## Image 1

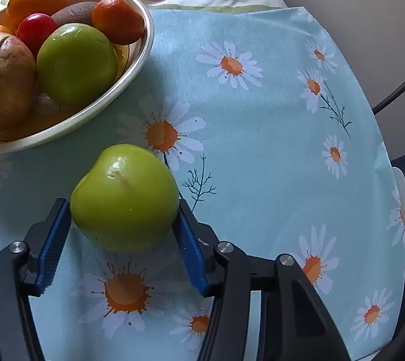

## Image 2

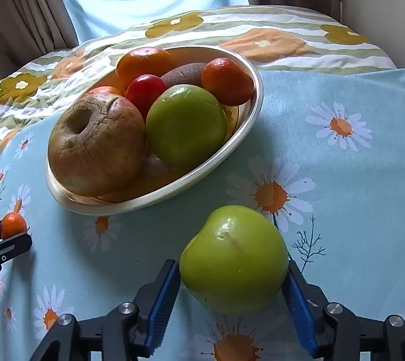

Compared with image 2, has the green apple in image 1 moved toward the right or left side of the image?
Left
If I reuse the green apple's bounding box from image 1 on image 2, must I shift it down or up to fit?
Down
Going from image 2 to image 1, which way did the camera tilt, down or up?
Down
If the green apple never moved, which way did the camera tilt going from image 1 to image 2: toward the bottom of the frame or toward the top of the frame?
Toward the top of the frame
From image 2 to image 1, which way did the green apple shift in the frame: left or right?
Left
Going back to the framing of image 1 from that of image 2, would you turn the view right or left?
Right
